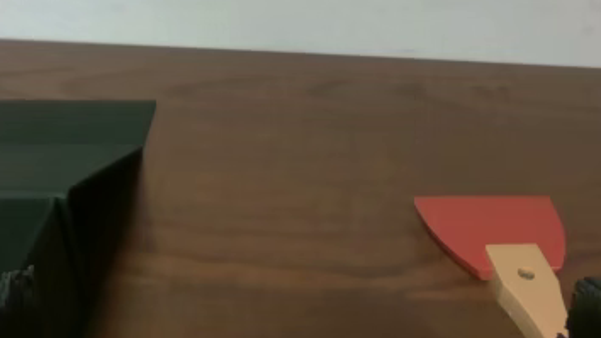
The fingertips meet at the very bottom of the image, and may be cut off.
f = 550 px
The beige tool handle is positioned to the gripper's right.
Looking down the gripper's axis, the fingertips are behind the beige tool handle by 174 millimetres.
